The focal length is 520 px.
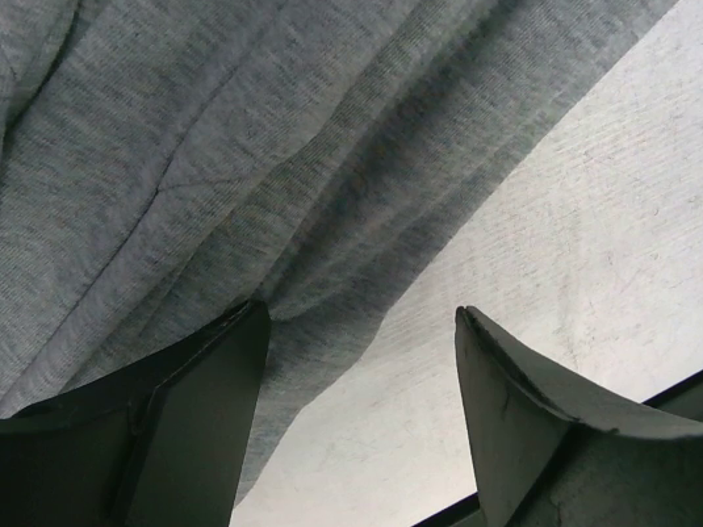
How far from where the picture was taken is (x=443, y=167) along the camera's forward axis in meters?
0.14

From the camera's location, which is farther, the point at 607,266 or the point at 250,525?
the point at 250,525

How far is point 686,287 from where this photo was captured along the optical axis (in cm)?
22.4

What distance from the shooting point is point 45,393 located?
0.14 meters

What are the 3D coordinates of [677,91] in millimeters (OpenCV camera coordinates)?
(100, -53, 152)

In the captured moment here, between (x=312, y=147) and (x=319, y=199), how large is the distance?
16 mm

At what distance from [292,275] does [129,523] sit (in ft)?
0.27

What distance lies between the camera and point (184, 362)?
3.88 inches

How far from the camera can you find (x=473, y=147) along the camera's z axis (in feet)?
0.45

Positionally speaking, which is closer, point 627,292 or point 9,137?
point 9,137

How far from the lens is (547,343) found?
0.707 feet

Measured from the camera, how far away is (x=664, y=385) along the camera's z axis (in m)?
0.28

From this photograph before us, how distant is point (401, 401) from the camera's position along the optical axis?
20.8 centimetres

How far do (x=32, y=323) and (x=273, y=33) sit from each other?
0.313 feet

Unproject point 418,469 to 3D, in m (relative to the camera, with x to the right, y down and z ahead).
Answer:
(0.032, 0.099, 0.247)

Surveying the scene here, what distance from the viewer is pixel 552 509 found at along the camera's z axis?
0.218 ft

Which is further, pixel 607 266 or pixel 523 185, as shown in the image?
pixel 607 266

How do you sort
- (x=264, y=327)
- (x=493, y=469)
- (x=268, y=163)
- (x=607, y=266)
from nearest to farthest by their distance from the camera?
(x=493, y=469) < (x=268, y=163) < (x=264, y=327) < (x=607, y=266)

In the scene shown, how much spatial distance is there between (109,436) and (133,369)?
0.03m

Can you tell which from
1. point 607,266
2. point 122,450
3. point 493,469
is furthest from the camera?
point 607,266

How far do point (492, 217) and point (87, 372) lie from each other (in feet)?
0.41

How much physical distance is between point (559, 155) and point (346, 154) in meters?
0.07

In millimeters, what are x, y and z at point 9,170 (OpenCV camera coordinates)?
(-76, -21, 117)
